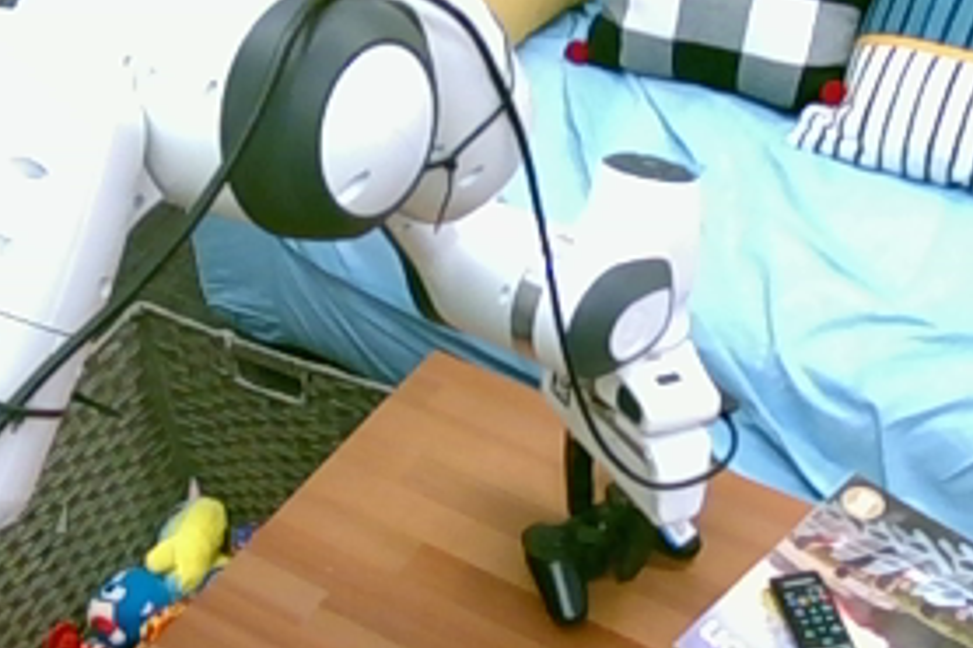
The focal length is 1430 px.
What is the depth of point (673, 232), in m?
1.003
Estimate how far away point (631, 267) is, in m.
0.963
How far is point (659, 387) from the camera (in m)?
1.055
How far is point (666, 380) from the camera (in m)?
1.059
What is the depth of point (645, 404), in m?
1.046
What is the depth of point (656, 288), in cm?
97.0
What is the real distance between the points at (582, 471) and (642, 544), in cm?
9.5
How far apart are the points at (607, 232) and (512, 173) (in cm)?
23.3
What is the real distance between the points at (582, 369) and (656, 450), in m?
0.117
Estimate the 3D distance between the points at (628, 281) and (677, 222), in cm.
7.7
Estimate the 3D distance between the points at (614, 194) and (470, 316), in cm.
13.0
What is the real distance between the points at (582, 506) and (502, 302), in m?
0.309
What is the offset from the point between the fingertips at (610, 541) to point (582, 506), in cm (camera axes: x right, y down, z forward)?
-2.3, -3.0, 1.9
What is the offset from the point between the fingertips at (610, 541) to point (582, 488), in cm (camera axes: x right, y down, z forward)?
-2.4, -4.5, 0.6
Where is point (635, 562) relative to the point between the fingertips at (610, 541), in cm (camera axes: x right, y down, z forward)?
1.7, 1.5, -4.9
